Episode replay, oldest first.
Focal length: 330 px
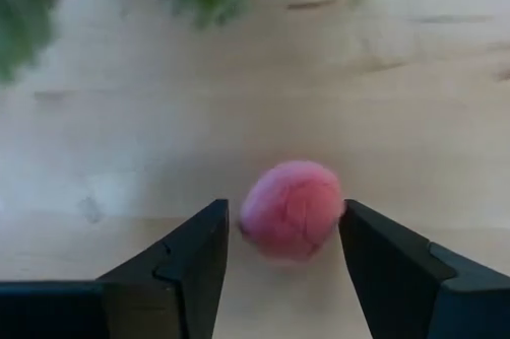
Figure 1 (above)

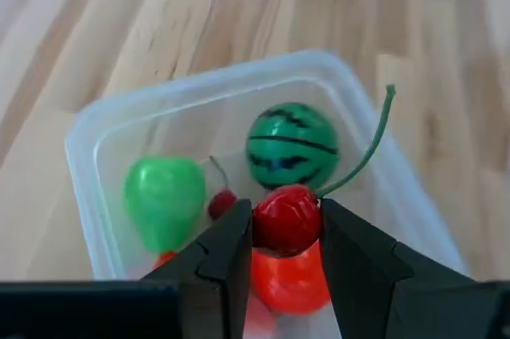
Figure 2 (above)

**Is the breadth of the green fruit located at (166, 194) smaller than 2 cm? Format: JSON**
{"value": false}

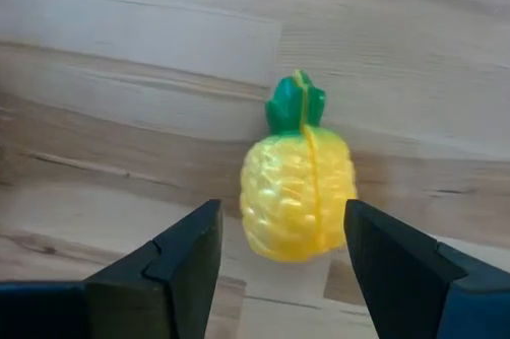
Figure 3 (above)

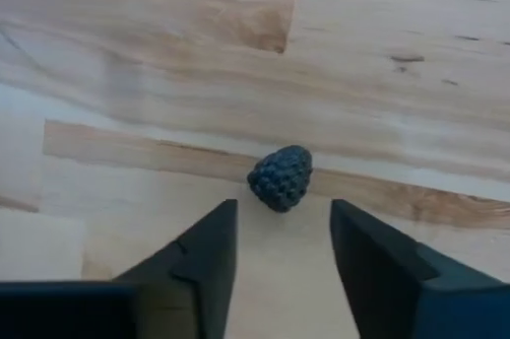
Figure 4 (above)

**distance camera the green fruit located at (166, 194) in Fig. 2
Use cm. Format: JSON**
{"value_cm": 18.2}

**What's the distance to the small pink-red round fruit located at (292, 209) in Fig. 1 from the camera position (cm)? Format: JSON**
{"value_cm": 10.3}

